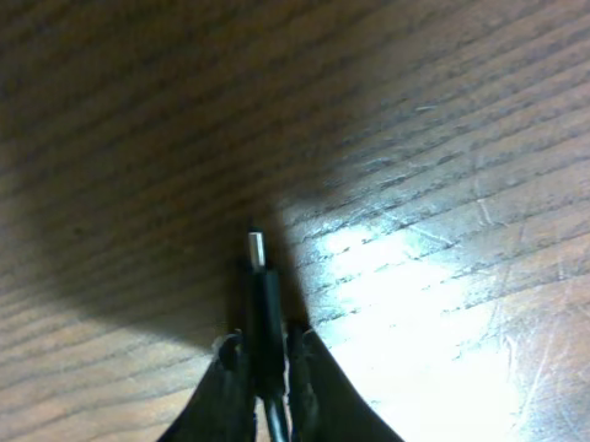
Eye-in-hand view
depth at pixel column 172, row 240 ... 8.0 cm
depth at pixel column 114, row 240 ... 7.9 cm
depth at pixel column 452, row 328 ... 9.8 cm
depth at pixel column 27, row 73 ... 6.3 cm
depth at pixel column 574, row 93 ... 7.4 cm
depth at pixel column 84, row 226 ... 7.7 cm
